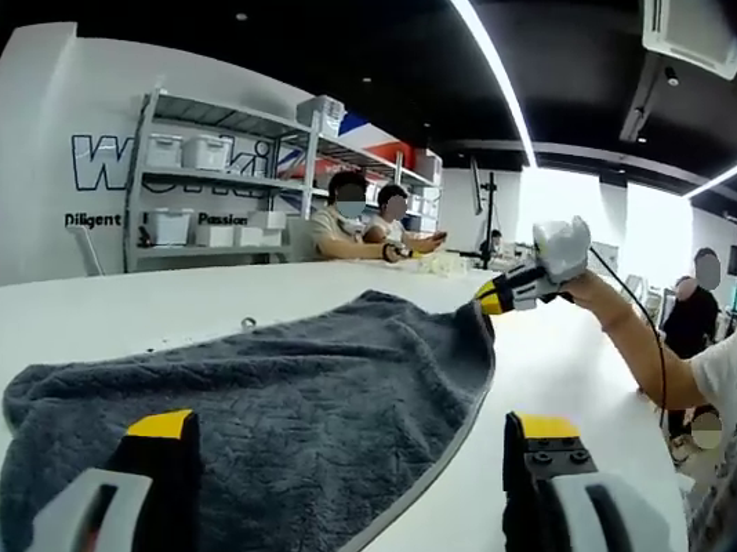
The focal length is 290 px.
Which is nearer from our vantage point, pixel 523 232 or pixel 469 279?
pixel 469 279

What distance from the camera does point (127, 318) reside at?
1.199ft

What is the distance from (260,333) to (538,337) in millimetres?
531

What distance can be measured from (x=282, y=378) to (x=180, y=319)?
0.263 meters

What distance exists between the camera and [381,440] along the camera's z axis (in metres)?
0.208

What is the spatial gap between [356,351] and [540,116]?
482.5 centimetres

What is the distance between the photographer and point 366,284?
0.900 m

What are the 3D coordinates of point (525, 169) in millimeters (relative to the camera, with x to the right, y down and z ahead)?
(3014, -2072, 4761)

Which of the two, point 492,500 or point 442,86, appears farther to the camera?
point 442,86

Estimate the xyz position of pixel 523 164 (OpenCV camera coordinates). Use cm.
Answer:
(300.2, -216.2, 477.1)

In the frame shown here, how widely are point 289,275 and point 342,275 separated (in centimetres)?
20.0

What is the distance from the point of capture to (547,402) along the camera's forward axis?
0.280 meters

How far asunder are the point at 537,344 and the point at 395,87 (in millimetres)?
4290

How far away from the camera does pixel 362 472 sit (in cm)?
17.0

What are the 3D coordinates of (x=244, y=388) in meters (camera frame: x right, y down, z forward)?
(-0.122, 0.110, 0.254)

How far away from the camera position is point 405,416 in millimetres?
244

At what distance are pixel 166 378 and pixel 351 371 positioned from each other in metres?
0.205

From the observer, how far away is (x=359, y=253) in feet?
5.384

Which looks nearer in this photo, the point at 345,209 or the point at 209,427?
the point at 209,427

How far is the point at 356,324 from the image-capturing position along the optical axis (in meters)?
0.493

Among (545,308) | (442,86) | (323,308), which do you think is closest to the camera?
(323,308)

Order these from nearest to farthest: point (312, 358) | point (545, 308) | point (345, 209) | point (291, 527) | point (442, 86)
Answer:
point (291, 527)
point (312, 358)
point (545, 308)
point (345, 209)
point (442, 86)

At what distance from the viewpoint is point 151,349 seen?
0.955 ft
